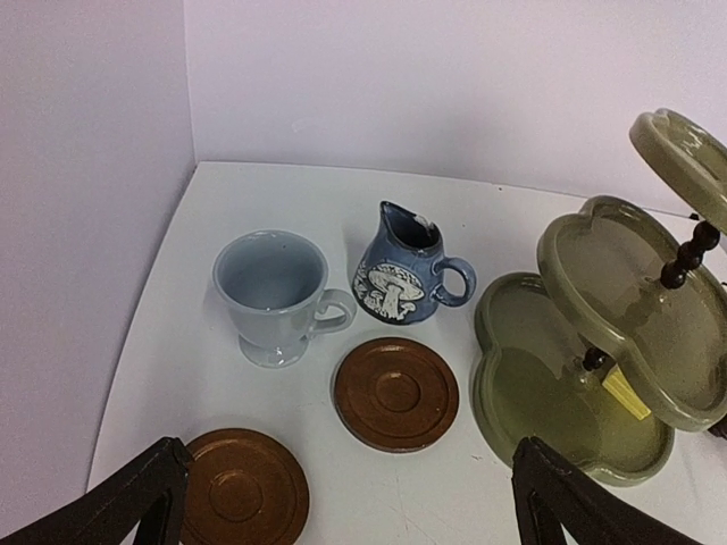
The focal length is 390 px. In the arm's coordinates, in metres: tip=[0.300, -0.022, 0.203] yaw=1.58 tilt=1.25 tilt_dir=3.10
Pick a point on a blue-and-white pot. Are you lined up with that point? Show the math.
Blue-and-white pot: pixel (400, 278)
Going straight down, the gripper lands at: (311, 538)
Error right in the picture: about 0.065 m
Error up in the picture: about 0.216 m
Picture right, in the arm's axes = (cos(yaw), sin(yaw)) = (cos(1.58), sin(1.58)) = (-0.009, 1.000)
Picture up, in the arm's axes = (-sin(yaw), cos(yaw)) = (-1.000, -0.009)
Move = error right * picture right + error up * picture up = 0.065 * (-0.009, 1.000) + 0.216 * (-1.000, -0.009) = (-0.217, 0.063) m
New position = tip + move = (0.300, -0.022) + (-0.217, 0.063) = (0.083, 0.041) m
Length of the move = sqrt((-0.217)^2 + 0.063^2) = 0.226 m
Lined up (within 0.02 m)? 0.226 >= 0.02, so no
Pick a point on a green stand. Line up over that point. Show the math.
Green stand: pixel (534, 397)
Going straight down, the gripper lands at: (311, 538)
Error right in the picture: about 0.205 m
Error up in the picture: about 0.121 m
Picture right, in the arm's axes = (cos(yaw), sin(yaw)) = (cos(1.58), sin(1.58)) = (-0.009, 1.000)
Picture up, in the arm's axes = (-sin(yaw), cos(yaw)) = (-1.000, -0.009)
Move = error right * picture right + error up * picture up = 0.205 * (-0.009, 1.000) + 0.121 * (-1.000, -0.009) = (-0.123, 0.204) m
New position = tip + move = (0.300, -0.022) + (-0.123, 0.204) = (0.177, 0.182) m
Length of the move = sqrt((-0.123)^2 + 0.204^2) = 0.238 m
Lined up already (within 0.02 m)? 0.238 >= 0.02, so no
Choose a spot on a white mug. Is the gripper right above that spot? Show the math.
White mug: pixel (274, 298)
Going straight down, the gripper lands at: (311, 538)
Error right in the picture: about -0.047 m
Error up in the picture: about 0.196 m
Picture right, in the arm's axes = (cos(yaw), sin(yaw)) = (cos(1.58), sin(1.58)) = (-0.009, 1.000)
Picture up, in the arm's axes = (-sin(yaw), cos(yaw)) = (-1.000, -0.009)
Move = error right * picture right + error up * picture up = -0.047 * (-0.009, 1.000) + 0.196 * (-1.000, -0.009) = (-0.196, -0.049) m
New position = tip + move = (0.300, -0.022) + (-0.196, -0.049) = (0.104, -0.071) m
Length of the move = sqrt((-0.196)^2 + (-0.049)^2) = 0.202 m
Lined up (within 0.02 m)? 0.202 >= 0.02, so no
